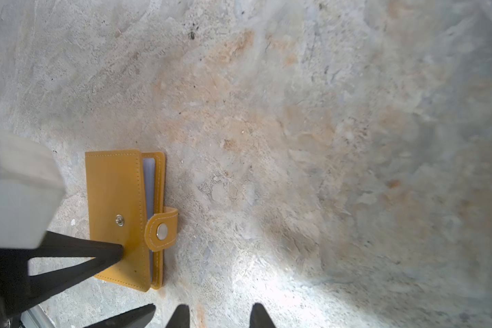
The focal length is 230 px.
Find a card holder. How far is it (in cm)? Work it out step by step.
Location: (121, 225)
Opposite edges: (129, 149), (137, 289)
Size in the image = √((137 − 129)² + (289 − 149)²) = 140 px
Real size ≈ 10.4 cm
Distance = focal length × real size ÷ size in the image = 230 × 10.4 ÷ 140 = 17.1 cm
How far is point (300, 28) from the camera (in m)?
0.14
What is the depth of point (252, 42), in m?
0.15
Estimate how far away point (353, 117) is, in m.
0.12
